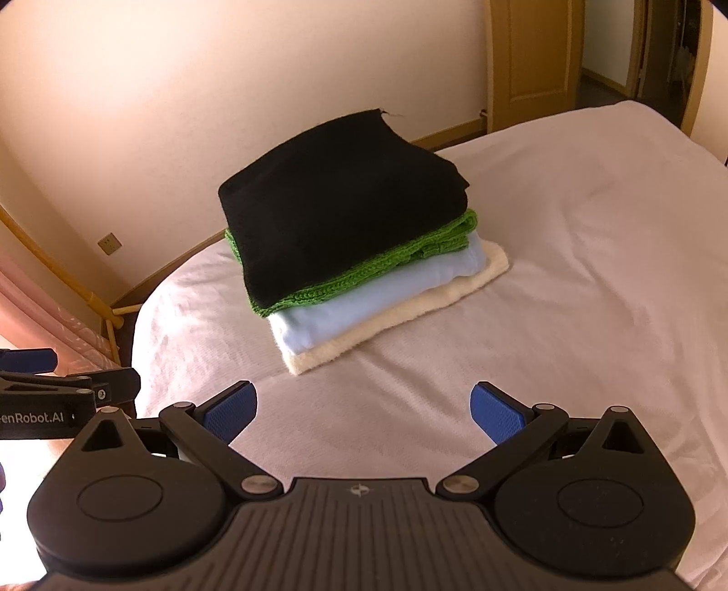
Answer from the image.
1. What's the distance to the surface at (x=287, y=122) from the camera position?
About 1130mm
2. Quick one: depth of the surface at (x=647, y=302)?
About 332mm
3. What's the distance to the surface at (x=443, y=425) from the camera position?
About 352mm
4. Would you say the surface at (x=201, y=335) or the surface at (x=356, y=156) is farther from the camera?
The surface at (x=201, y=335)
